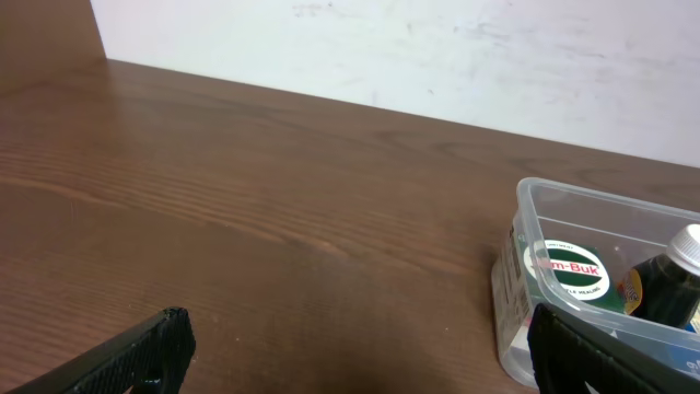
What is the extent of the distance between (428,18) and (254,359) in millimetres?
490

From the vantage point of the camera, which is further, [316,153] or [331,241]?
[316,153]

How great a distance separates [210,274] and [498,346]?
0.239m

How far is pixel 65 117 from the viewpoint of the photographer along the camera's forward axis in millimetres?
468

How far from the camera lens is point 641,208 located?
278mm

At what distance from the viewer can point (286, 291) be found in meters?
0.292

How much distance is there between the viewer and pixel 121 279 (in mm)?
283

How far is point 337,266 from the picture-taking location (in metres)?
0.320

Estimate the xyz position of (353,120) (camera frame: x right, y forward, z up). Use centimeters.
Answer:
(0.2, 55.6, 12.0)

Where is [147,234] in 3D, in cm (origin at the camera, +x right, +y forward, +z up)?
(-18.8, 32.4, -3.4)

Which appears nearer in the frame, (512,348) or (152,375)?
(152,375)

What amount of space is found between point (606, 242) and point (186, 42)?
2.159 feet

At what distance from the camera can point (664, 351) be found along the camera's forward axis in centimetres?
19.3

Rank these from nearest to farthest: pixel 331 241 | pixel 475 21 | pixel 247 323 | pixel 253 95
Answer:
pixel 247 323
pixel 331 241
pixel 475 21
pixel 253 95

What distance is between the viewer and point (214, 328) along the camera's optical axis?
0.853 feet

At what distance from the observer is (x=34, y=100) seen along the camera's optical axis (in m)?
0.497

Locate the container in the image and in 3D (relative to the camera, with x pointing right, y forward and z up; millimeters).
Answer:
(525, 234), at (116, 236, -25)

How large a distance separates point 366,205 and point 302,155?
0.392ft
